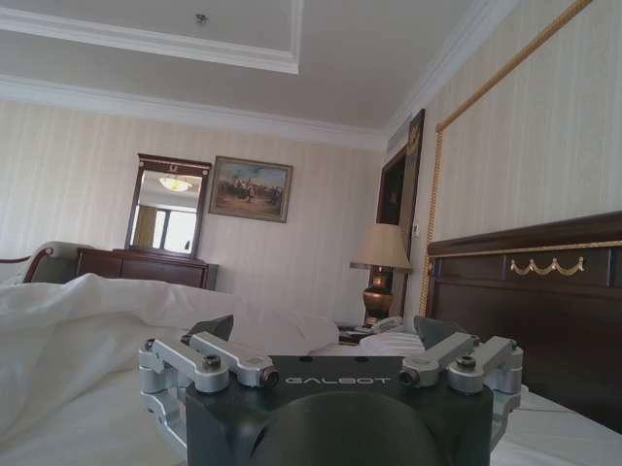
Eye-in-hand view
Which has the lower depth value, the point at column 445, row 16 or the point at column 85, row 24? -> point at column 445, row 16
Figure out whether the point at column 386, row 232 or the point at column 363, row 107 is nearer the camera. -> point at column 386, row 232
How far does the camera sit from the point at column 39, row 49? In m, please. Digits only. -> 3.14
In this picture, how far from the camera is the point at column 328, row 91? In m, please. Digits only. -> 3.29
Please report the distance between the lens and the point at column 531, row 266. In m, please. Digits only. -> 1.28
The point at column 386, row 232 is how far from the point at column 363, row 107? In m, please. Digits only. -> 1.49
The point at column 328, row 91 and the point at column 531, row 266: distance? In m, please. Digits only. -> 2.49
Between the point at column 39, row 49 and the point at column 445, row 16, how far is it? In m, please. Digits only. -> 3.18
